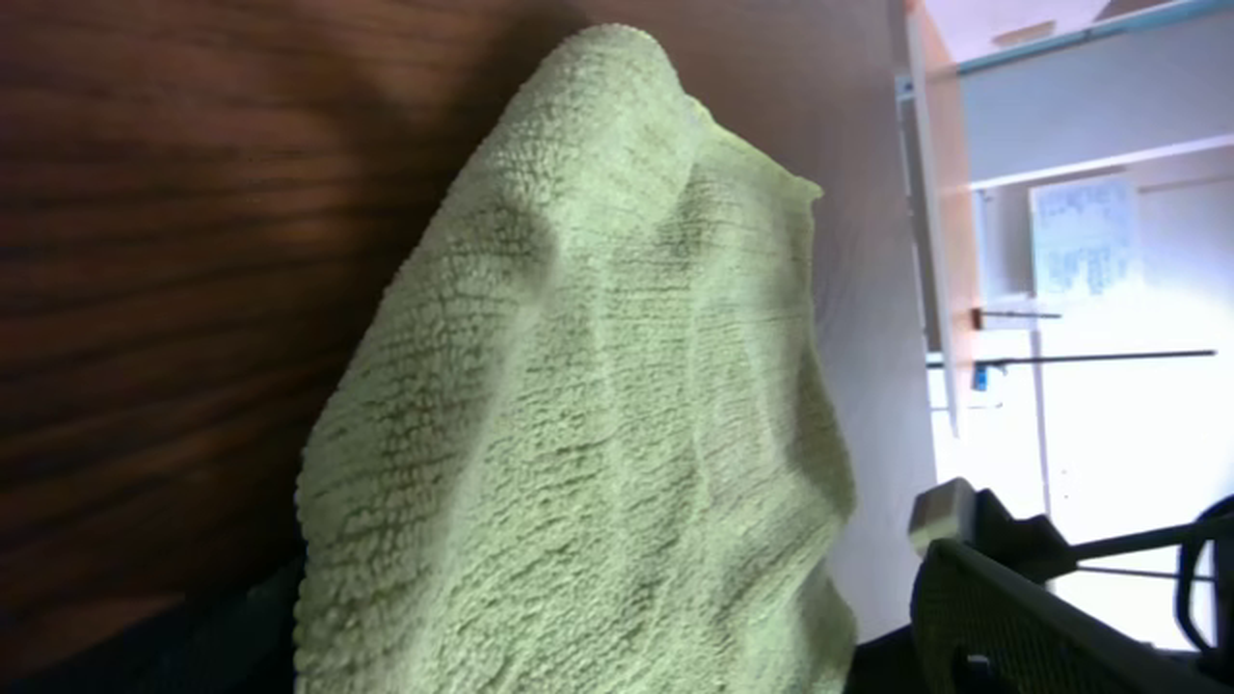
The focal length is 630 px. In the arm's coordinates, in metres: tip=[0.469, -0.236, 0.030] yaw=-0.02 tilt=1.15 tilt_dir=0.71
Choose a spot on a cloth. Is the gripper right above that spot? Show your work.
Cloth: at (575, 492)
Spot straight below the gripper: (436, 550)
Gap right in the image: about 0.039 m
Gap up in the image: about 0.010 m
Image right, in the arm's axes = (cos(yaw), sin(yaw)) = (cos(-0.02), sin(-0.02)) = (1.000, -0.020)
Image up, in the arm's axes = (-sin(yaw), cos(yaw)) = (0.020, 1.000)
Move = gap right * image right + gap up * image up = 0.039 * (1.000, -0.020) + 0.010 * (0.020, 1.000) = (0.039, 0.009) m
New position = tip + move = (0.469, -0.236) + (0.039, 0.009) = (0.508, -0.227) m
Distance to move = sqrt(0.039^2 + 0.009^2) = 0.040 m
Lined up (within 0.02 m)? 0.040 >= 0.02, so no
